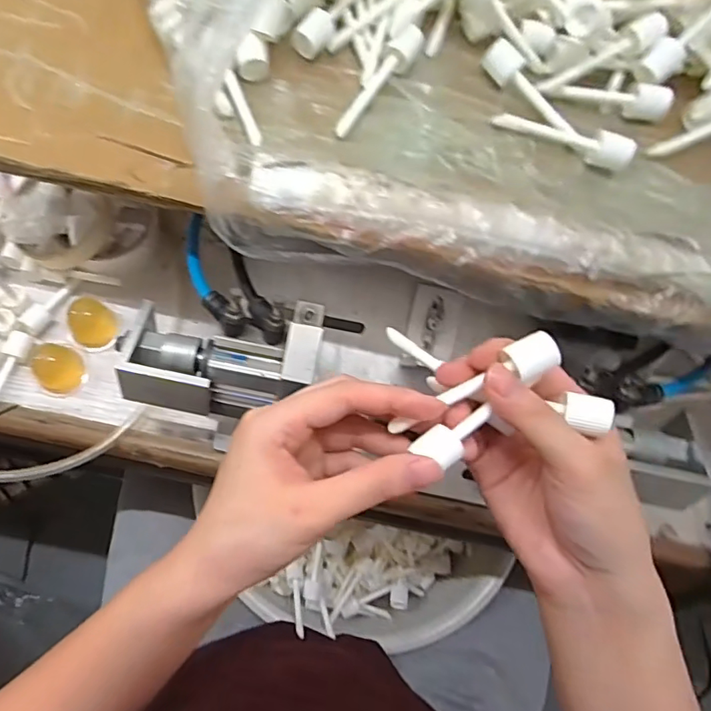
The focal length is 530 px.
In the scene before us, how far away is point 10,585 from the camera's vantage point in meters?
0.791

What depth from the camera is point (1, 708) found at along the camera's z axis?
0.243 metres

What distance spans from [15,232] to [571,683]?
0.464 m

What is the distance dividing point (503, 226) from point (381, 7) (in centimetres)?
16.9

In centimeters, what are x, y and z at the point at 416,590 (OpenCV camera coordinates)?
(6.7, 27.3, 61.2)

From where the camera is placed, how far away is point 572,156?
1.204 ft

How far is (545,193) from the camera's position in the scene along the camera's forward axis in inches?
13.80

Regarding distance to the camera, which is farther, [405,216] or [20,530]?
[20,530]

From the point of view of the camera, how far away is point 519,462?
289mm

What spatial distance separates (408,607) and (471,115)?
502 mm

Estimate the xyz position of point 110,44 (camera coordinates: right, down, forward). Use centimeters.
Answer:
(-15.8, -19.8, 33.5)

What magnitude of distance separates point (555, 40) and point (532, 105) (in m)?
0.045

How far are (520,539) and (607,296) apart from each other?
0.473 ft

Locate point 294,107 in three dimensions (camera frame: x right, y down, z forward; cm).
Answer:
(-4.0, -15.1, 33.7)

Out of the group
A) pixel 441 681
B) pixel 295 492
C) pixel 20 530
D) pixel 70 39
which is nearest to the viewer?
pixel 295 492

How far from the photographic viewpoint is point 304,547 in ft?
0.748

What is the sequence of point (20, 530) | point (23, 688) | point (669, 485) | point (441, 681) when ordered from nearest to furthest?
1. point (23, 688)
2. point (669, 485)
3. point (441, 681)
4. point (20, 530)

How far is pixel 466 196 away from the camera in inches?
12.66

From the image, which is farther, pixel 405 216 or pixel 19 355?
pixel 19 355

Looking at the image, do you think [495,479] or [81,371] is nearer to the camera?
[495,479]

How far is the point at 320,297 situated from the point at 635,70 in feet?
0.798

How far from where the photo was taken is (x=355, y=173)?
1.024 ft

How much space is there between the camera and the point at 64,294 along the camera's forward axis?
41.7 centimetres
